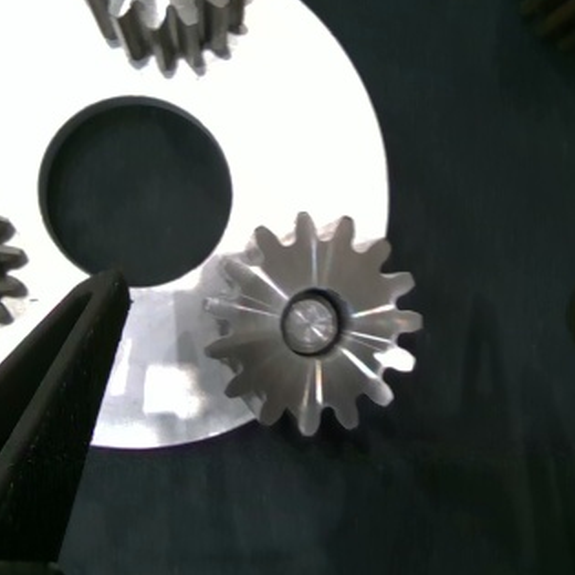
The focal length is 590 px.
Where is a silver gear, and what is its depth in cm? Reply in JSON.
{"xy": [313, 320], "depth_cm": 13.4}
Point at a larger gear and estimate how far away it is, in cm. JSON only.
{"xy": [167, 17], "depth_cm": 14.2}
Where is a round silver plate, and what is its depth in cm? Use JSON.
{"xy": [0, 64], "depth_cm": 15.3}
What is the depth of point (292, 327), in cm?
13.3
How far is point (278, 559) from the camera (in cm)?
17.9
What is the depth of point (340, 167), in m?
0.17
